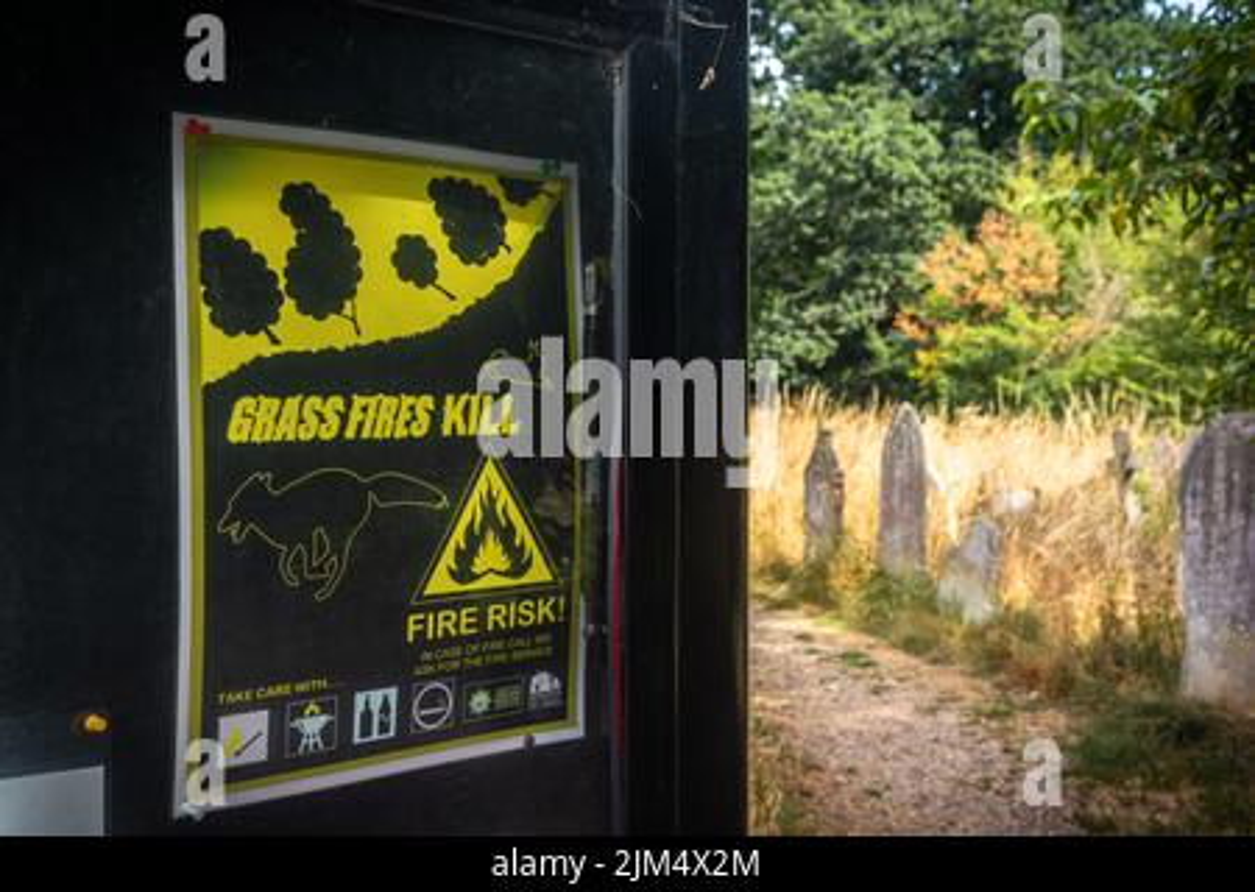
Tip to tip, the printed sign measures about 40 centimeters.
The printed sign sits 97 centimeters from the camera.
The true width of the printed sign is 24 centimeters.
